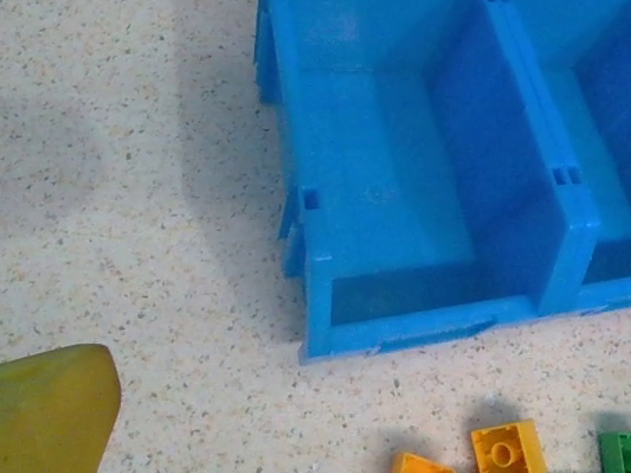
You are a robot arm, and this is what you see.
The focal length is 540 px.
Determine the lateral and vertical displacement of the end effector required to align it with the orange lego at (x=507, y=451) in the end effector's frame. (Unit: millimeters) Right 77 millimeters / down 224 millimeters
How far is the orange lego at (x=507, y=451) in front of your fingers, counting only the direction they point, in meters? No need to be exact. Around 0.15 meters
